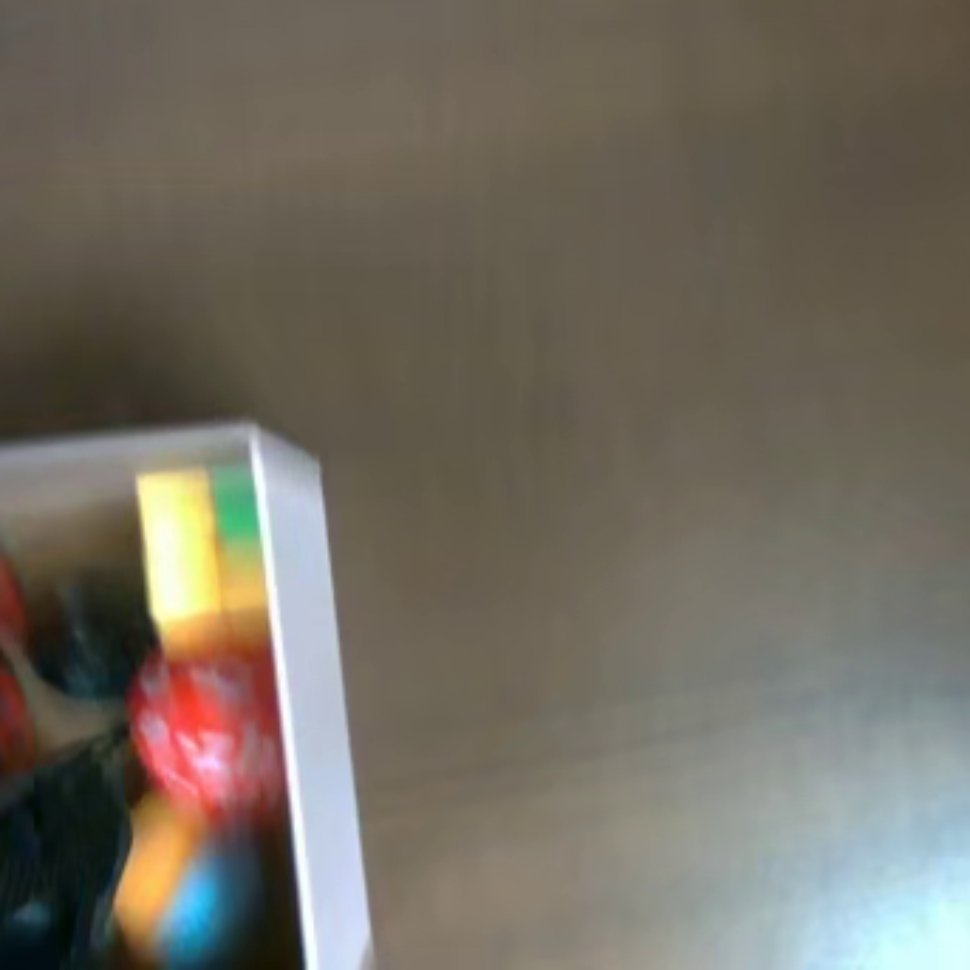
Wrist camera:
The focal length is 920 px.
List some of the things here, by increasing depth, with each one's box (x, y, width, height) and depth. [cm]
1. red round object: [130, 650, 156, 167], 30.4 cm
2. yellow and green block: [136, 464, 135, 192], 31.6 cm
3. black round object: [28, 574, 130, 125], 33.7 cm

